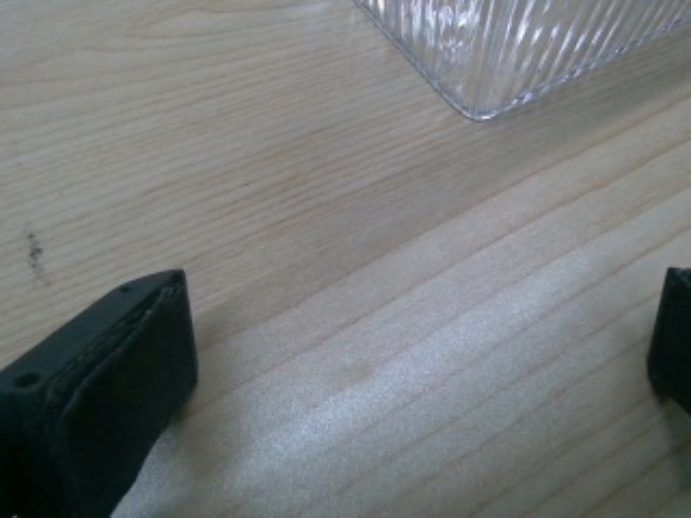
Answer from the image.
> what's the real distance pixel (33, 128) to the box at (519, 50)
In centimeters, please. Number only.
12.8
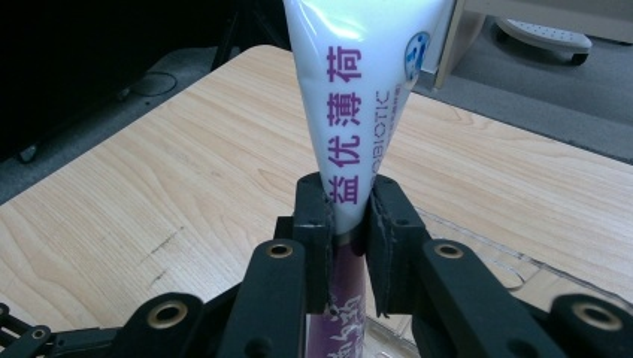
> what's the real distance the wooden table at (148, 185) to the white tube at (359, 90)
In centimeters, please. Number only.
26.1
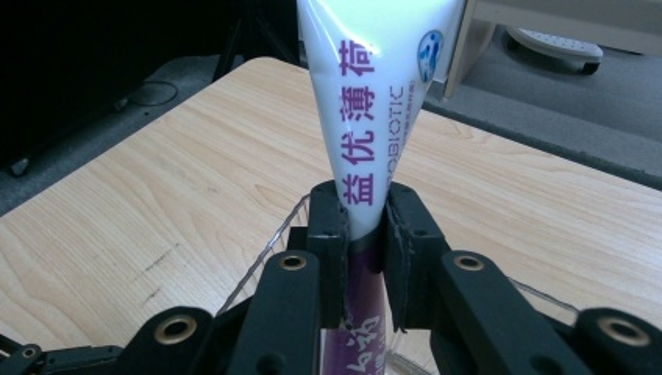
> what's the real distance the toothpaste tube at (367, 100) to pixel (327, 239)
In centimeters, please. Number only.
3.3
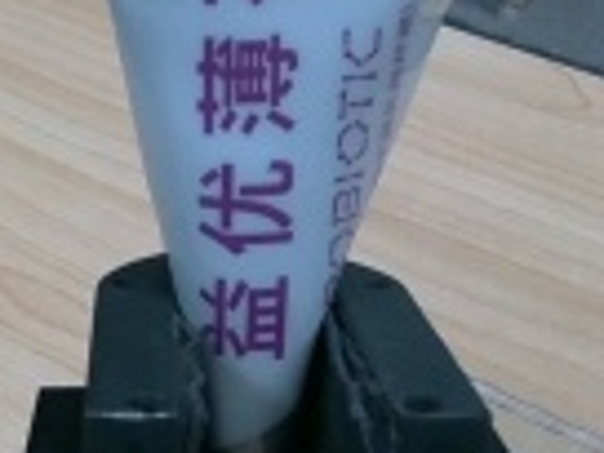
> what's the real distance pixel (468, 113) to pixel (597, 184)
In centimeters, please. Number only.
4.8
